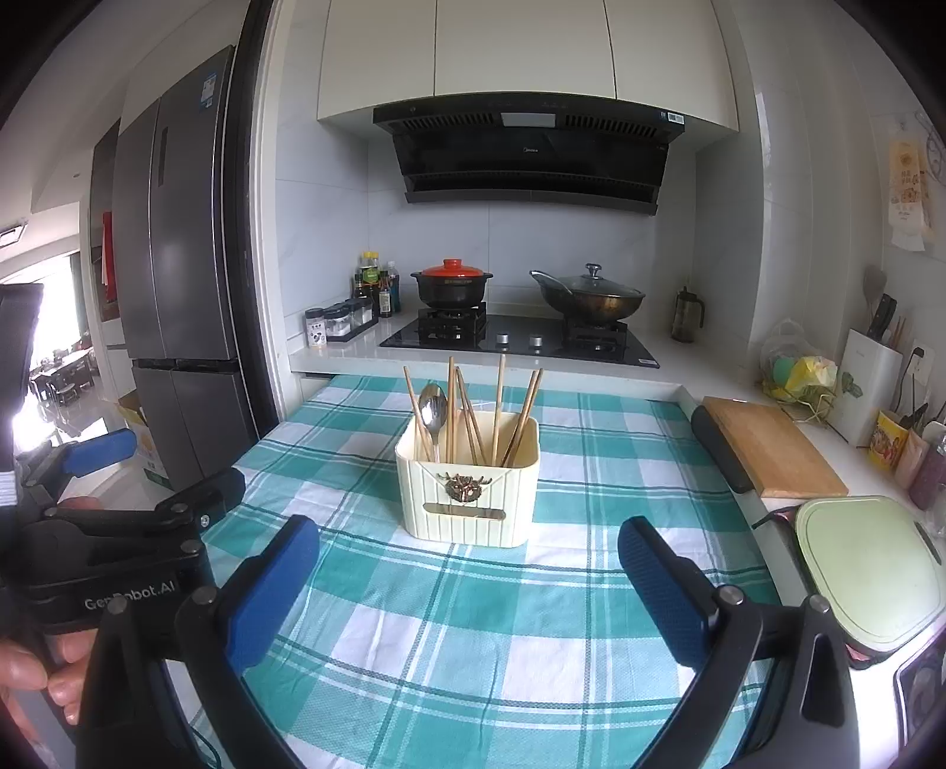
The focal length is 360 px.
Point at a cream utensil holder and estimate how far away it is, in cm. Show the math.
Pixel: (465, 503)
Opposite edges: (399, 481), (536, 482)
Size in the image = sqrt((536 - 399)^2 + (482 - 481)^2) = 137 px
Actual size ≈ 15.5 cm
Depth = focal length * actual size / size in the image = 360 * 15.5 / 137 = 40.7 cm
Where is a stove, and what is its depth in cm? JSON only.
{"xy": [471, 329], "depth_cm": 106.2}
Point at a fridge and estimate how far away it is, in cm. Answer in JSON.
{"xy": [172, 262], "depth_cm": 82.4}
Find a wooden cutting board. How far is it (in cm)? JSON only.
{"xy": [760, 425], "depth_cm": 53.0}
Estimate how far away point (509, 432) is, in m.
0.489
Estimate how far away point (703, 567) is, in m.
0.364
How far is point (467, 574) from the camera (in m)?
0.393
